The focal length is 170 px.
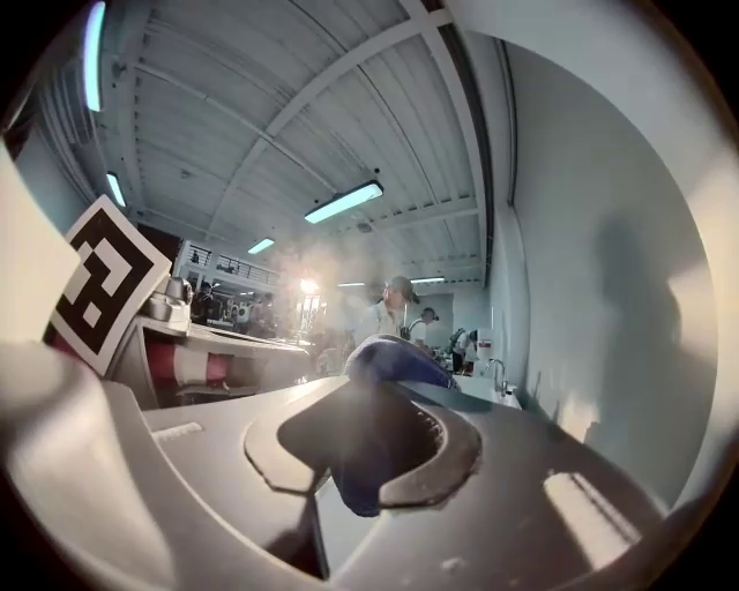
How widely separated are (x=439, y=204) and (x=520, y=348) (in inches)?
75.33

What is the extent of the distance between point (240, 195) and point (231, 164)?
631 mm

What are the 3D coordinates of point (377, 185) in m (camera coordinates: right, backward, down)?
(0.079, -1.564, -1.055)

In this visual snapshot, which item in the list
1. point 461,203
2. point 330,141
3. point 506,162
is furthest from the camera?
point 461,203

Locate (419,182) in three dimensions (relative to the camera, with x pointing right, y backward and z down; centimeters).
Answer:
(60.0, -182.5, -129.1)

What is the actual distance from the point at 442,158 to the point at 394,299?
1560 mm

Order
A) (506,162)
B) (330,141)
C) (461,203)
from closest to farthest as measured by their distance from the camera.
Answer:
(506,162) → (330,141) → (461,203)

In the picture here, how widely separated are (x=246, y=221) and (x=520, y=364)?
443.0cm

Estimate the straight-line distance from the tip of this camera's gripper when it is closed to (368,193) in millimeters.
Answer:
1905

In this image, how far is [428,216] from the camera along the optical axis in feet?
7.098

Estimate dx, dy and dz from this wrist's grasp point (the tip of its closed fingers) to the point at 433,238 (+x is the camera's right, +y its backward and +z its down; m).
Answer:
(1.154, -2.816, -1.009)

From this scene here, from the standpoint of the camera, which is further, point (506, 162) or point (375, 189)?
point (375, 189)

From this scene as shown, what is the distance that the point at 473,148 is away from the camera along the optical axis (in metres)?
1.089

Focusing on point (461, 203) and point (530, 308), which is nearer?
point (530, 308)

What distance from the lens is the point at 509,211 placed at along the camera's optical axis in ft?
4.660

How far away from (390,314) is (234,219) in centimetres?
350.0

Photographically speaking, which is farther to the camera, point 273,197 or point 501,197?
point 273,197

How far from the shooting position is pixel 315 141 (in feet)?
4.557

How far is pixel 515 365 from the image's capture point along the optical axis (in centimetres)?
115.2

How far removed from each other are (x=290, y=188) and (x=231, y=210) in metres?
1.420

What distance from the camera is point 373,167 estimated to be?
1.700 metres

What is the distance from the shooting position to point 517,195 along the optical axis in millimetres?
1183

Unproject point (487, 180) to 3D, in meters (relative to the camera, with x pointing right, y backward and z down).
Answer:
(1.292, -1.489, -1.213)

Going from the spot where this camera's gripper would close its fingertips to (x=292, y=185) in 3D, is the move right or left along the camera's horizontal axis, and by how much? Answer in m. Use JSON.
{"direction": "left", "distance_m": 1.004}

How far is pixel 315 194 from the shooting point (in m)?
2.171

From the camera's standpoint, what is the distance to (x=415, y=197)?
207.2 cm
